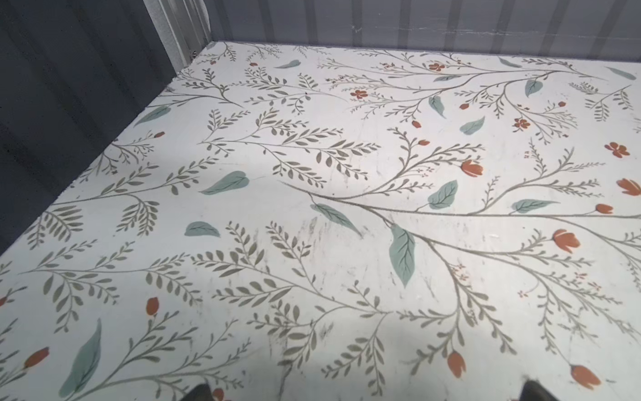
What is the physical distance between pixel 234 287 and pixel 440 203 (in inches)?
5.20

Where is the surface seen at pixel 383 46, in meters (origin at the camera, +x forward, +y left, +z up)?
(0.385, -0.080, 0.177)

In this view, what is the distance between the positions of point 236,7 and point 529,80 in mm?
340

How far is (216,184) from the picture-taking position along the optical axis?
226 mm

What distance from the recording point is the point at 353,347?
140mm

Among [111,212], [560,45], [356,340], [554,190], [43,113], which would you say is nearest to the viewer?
[356,340]

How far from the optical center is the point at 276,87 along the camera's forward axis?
0.31 metres

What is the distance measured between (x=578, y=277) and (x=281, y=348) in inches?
6.29

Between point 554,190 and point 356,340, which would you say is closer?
point 356,340

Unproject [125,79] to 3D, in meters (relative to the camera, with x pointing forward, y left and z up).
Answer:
(0.357, 0.196, 0.114)

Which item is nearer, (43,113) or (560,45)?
(43,113)

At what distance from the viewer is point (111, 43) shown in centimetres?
34.2

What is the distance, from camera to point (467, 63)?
30.9 centimetres

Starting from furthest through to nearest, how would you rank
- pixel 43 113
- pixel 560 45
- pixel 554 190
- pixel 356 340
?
pixel 560 45
pixel 43 113
pixel 554 190
pixel 356 340

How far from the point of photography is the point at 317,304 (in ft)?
0.52

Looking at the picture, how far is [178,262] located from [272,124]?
0.426ft

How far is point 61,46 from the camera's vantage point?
11.75 inches

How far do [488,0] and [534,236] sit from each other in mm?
282

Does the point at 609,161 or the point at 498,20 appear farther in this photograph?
the point at 498,20

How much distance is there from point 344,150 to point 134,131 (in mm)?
174

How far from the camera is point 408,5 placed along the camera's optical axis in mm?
352

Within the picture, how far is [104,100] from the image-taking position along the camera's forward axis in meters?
0.34

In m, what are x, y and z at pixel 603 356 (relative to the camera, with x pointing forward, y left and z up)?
(0.119, -0.130, -0.067)
